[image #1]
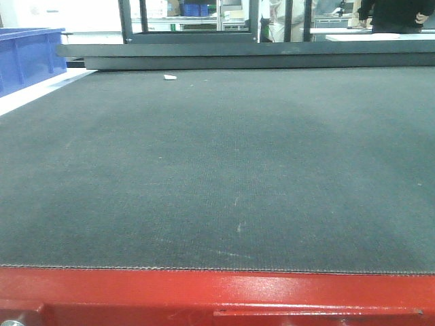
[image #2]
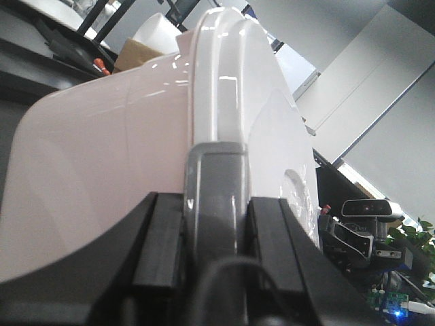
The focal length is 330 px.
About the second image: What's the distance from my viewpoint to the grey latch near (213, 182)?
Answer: Roughly 10.3 cm.
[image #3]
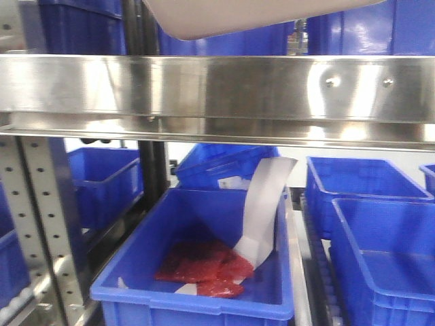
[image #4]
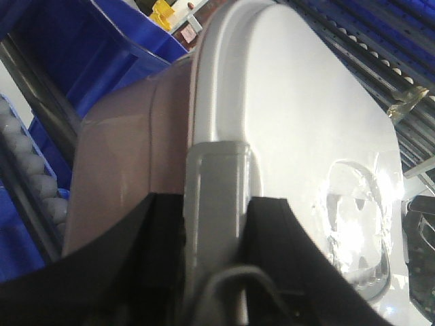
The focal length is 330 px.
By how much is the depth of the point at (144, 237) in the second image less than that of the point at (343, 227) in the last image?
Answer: 10.4 cm.
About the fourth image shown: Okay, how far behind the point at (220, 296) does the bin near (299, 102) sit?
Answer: Roughly 7.8 cm.
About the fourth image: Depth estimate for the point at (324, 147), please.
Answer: Roughly 18.5 cm.
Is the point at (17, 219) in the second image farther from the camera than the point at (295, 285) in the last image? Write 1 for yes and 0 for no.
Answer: 1
